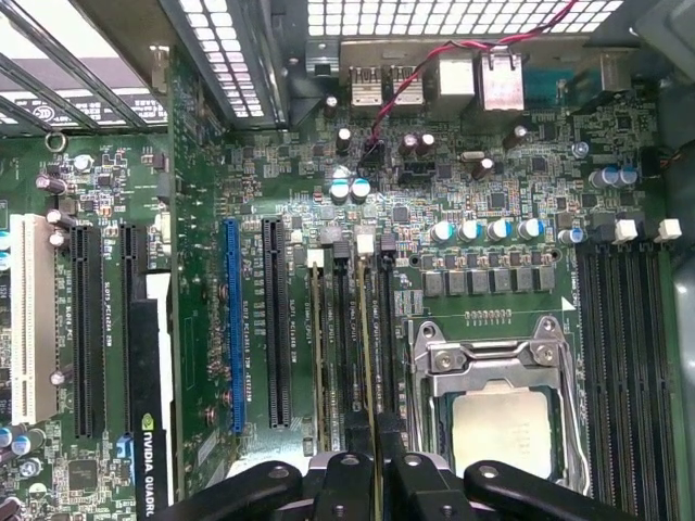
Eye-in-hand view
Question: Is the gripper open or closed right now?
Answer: Almost closed

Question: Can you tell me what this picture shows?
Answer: It shows the inside of a computer, with a green circuit board, memory and expansion slots, a processor in its socket, and a black gripper reaching in from the bottom.

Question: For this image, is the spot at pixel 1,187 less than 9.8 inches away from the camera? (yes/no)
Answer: yes

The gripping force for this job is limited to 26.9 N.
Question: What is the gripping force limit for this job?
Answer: The gripping force limit is 26.9 N.

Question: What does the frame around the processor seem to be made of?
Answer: Shiny metal

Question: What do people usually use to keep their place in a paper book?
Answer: A bookmark

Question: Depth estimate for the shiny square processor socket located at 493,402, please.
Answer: approx. 7 inches

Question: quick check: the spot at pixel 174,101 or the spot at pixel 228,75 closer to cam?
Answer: the spot at pixel 174,101

